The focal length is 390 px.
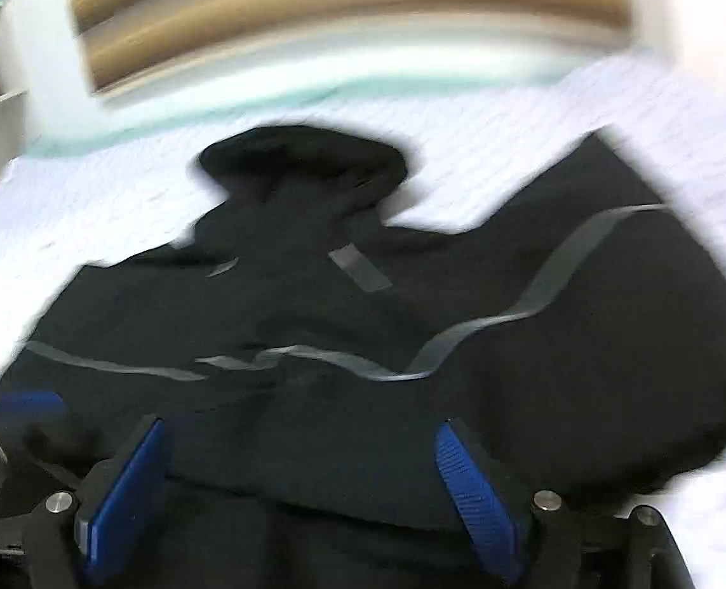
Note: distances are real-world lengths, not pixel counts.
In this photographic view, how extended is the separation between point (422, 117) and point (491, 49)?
0.316 meters

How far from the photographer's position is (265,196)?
0.450m

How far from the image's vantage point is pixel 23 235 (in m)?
0.603

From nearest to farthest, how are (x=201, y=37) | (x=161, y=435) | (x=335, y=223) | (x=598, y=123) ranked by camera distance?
(x=161, y=435) → (x=335, y=223) → (x=598, y=123) → (x=201, y=37)

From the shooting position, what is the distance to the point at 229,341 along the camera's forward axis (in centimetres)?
27.3

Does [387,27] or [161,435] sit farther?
[387,27]

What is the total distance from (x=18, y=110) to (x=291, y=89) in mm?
995

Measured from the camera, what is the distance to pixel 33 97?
81.0 cm

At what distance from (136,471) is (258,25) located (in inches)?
38.39

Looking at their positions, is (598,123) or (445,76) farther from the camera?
(445,76)

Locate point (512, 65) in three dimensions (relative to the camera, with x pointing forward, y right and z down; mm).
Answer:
(783, 385, -557)

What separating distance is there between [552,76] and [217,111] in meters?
0.869

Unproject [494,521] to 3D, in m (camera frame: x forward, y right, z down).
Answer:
(0.073, 0.031, 0.050)

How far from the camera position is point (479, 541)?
3.05 inches

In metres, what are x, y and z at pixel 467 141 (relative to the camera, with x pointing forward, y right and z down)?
(0.622, 0.187, -0.264)

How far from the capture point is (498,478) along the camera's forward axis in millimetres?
82

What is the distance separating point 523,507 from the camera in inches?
2.81

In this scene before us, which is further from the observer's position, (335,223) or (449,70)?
(449,70)

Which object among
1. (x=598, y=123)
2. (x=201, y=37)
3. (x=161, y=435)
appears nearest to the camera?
(x=161, y=435)

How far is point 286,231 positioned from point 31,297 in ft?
1.313

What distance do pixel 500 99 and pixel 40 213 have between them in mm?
1071

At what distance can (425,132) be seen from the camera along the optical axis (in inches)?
26.17

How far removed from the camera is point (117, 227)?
1.775 feet
